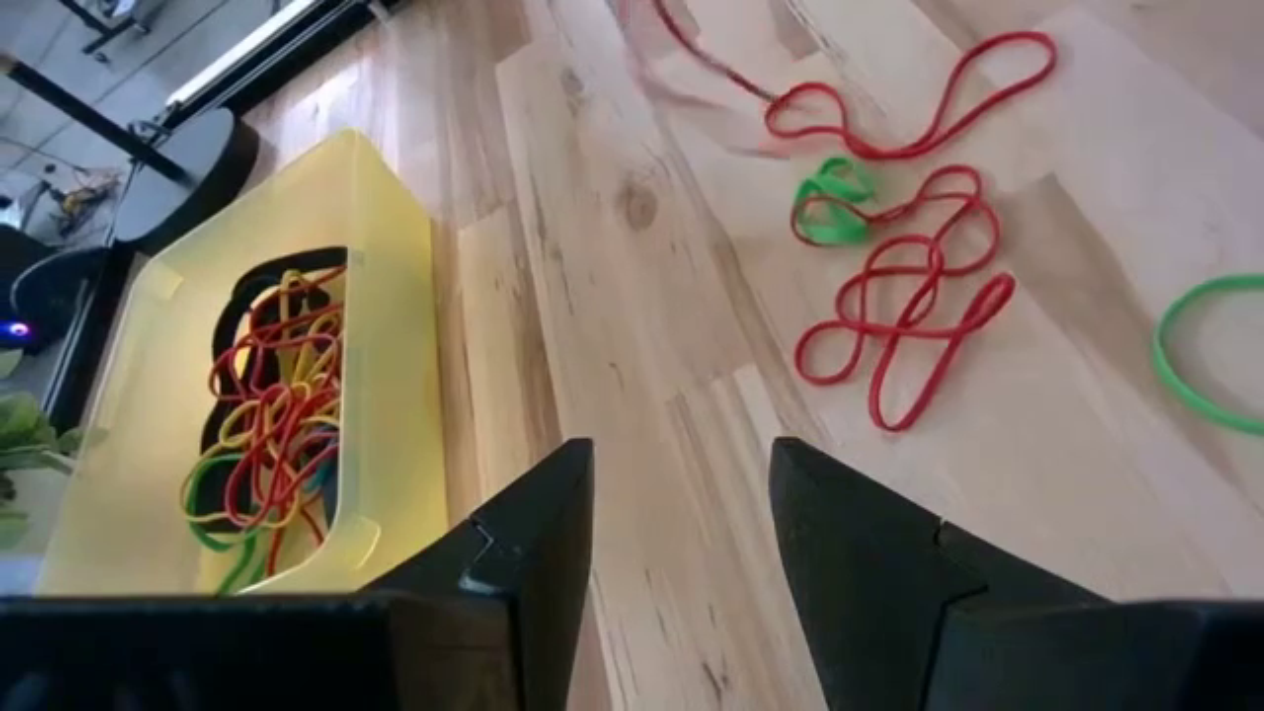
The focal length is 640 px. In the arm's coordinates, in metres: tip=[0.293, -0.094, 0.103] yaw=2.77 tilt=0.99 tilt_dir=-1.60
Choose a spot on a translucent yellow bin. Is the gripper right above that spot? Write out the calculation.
Translucent yellow bin: pixel (125, 552)
Going straight down, the gripper lands at: (836, 597)
Offset right in the picture ≈ -0.330 m
Offset up in the picture ≈ 0.044 m
Picture right, in the arm's axes = (cos(yaw), sin(yaw)) = (cos(2.77), sin(2.77)) = (-0.932, 0.363)
Picture up, in the arm's axes = (-sin(yaw), cos(yaw)) = (-0.363, -0.932)
Move = offset right * picture right + offset up * picture up = -0.330 * (-0.932, 0.363) + 0.044 * (-0.363, -0.932) = (0.292, -0.161) m
New position = tip + move = (0.293, -0.094) + (0.292, -0.161) = (0.585, -0.255) m
Distance to move = sqrt(0.292^2 + (-0.161)^2) = 0.333 m
Lined up (within 0.02 m)? 0.333 >= 0.02, so no
